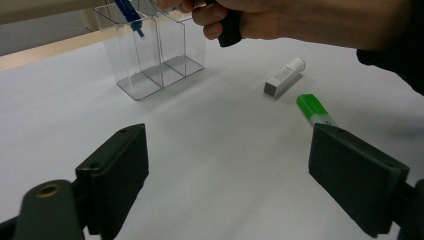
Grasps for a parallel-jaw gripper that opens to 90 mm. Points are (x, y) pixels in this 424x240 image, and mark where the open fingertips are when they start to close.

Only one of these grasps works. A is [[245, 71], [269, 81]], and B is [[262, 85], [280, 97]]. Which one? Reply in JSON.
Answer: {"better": "B", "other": "finger_hits_object"}

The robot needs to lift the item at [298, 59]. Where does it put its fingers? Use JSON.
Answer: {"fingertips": [[268, 76], [294, 90]]}

